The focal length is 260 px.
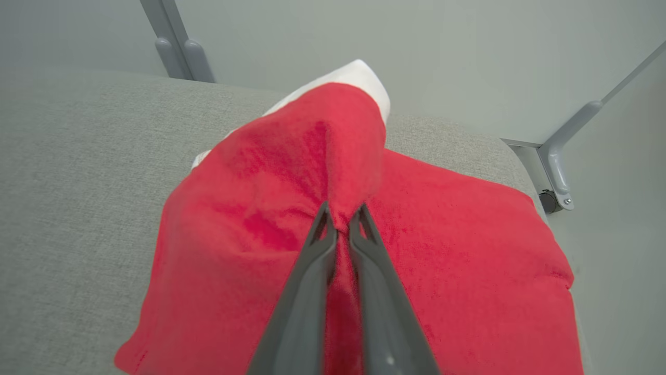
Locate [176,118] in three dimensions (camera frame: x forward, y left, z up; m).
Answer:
(0.259, 0.160, 0.070)

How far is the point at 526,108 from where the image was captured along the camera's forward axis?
0.618m

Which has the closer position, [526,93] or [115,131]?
[115,131]

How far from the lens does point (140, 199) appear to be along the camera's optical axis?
0.203 m

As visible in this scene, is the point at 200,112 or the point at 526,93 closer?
the point at 200,112

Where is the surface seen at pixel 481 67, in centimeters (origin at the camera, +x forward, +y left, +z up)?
(54.3, -31.8, 25.7)

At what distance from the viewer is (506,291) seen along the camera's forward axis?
7.17 inches

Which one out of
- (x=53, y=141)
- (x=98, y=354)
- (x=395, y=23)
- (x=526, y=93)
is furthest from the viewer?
(x=526, y=93)

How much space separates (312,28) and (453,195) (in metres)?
0.451

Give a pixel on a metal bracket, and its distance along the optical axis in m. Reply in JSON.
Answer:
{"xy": [559, 166], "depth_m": 0.688}

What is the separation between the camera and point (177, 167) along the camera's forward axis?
22.3 cm

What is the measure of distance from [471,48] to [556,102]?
281 mm

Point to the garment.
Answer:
(292,198)

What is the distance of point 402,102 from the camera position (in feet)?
2.087

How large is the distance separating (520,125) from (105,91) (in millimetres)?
841

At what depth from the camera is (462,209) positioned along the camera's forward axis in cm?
22.0

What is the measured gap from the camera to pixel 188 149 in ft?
0.776

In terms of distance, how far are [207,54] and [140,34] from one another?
142 mm

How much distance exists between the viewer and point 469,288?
0.600ft
